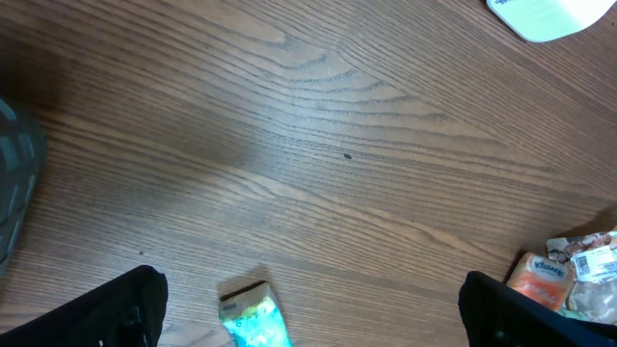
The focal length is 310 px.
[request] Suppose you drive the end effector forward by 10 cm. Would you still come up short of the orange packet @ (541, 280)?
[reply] yes
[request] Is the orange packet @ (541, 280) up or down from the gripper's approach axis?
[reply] down
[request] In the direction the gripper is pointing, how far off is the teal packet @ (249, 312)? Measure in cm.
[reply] 12 cm
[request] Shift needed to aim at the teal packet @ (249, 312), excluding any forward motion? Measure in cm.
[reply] left 5 cm and down 16 cm
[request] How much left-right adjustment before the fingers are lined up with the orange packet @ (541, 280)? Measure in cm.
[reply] right 29 cm
